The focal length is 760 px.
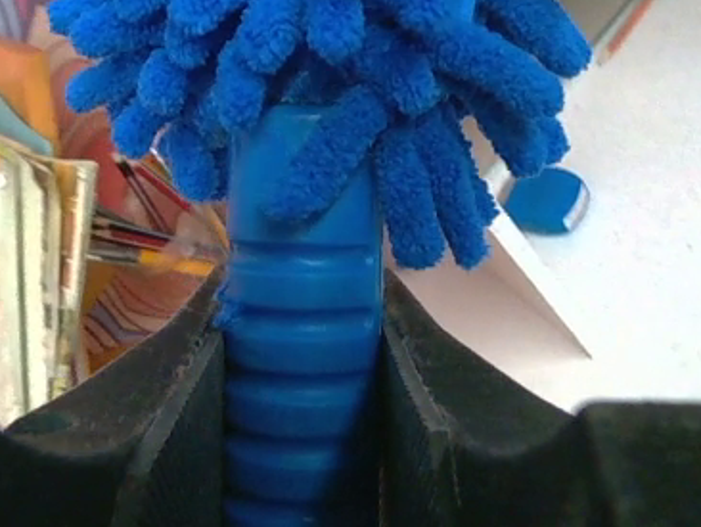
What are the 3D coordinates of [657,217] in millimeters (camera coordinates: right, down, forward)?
(184, -28, 459)

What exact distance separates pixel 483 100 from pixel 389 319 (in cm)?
3.6

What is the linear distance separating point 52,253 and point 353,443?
0.823 ft

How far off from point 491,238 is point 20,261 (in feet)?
0.703

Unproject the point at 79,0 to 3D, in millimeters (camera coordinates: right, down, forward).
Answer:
(-41, -40, 109)

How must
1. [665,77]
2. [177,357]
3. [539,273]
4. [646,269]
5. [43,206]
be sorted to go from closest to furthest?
[177,357] → [43,206] → [539,273] → [646,269] → [665,77]

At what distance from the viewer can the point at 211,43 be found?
0.100 m

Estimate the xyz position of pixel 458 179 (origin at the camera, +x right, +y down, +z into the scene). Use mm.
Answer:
(16, -12, 110)

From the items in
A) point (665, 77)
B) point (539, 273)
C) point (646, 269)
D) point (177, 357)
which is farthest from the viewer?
point (665, 77)

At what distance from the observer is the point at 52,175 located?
318 millimetres

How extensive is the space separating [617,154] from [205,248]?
0.277m

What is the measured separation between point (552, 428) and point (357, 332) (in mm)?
40

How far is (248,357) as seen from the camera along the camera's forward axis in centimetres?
10.9

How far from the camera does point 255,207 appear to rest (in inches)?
4.19

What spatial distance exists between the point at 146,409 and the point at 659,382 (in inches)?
15.02

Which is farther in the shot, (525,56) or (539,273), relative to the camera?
(539,273)

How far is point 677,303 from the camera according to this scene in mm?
428

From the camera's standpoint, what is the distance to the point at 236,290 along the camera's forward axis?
11.1 centimetres

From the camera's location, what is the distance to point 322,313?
0.358 feet

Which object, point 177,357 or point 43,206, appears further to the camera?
point 43,206

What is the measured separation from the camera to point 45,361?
341 mm

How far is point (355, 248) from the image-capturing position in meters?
0.109
